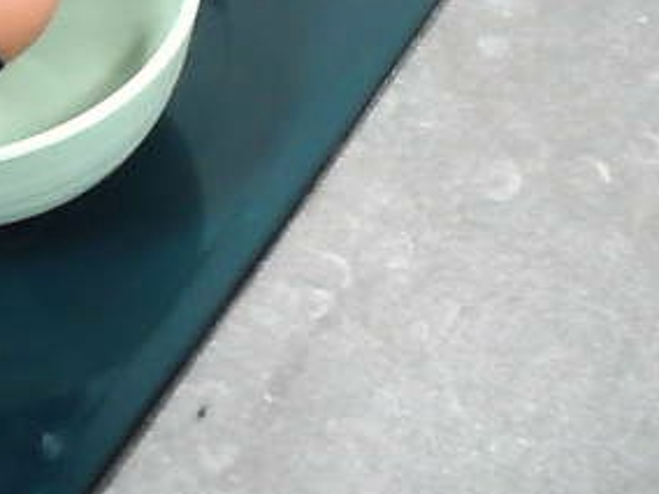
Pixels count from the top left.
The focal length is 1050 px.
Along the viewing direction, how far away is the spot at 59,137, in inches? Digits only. 9.3
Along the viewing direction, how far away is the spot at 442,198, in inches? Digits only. 12.4
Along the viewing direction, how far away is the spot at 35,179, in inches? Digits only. 9.7
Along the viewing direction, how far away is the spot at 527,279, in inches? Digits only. 11.9
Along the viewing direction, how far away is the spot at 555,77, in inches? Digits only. 13.7
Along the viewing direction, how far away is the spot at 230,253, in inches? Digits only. 11.4
